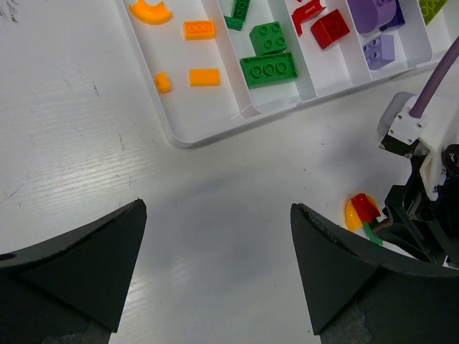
### If this image were projected onto a thin screen and watched from in front of the screen, would the green brick at (275, 68) appear to the right or left of the curved orange lego at (148, 13)?
Right

### If the green brick at (275, 68) were turned to face away from the orange brick at (199, 29), which way would it face in the image, right or left?
Right

### Which direction of camera yaw, right or left, would take the curved orange lego at (148, 13) farther from the middle of the image?
Right

